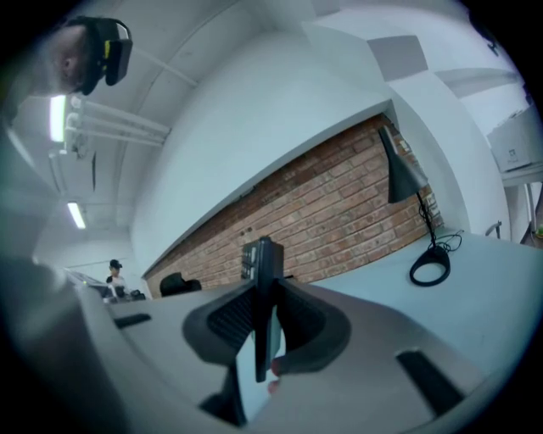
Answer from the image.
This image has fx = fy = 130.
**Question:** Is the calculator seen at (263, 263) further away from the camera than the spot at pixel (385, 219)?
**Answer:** no

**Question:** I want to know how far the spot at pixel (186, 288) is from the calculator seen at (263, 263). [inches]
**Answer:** ~47.2 in

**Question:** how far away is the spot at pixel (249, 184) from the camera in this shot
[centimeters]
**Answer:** ~70.1 cm

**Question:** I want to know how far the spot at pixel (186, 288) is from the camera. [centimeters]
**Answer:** ~86.3 cm

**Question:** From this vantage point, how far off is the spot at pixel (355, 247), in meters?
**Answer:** ~0.557 m

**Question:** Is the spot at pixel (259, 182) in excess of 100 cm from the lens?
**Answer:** no

